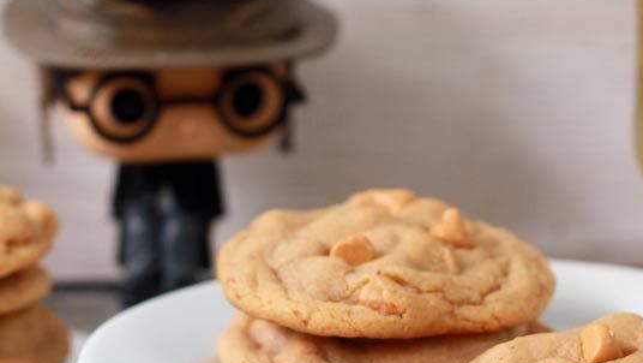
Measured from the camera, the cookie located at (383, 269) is 0.429 meters away.
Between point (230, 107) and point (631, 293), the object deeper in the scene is point (230, 107).
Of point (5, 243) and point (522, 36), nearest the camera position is point (5, 243).
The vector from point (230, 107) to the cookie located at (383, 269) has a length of 0.151 meters.
